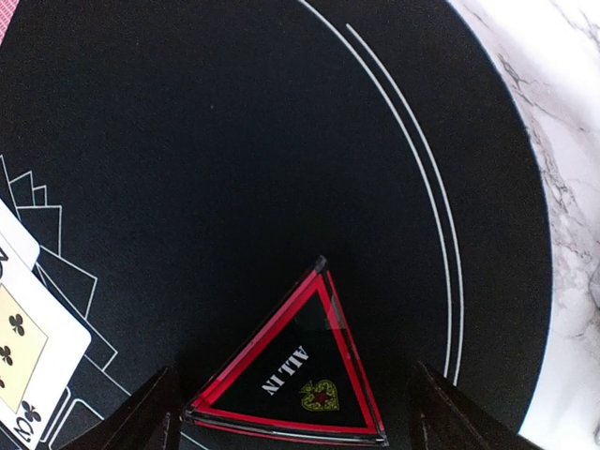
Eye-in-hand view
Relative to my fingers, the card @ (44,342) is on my left.
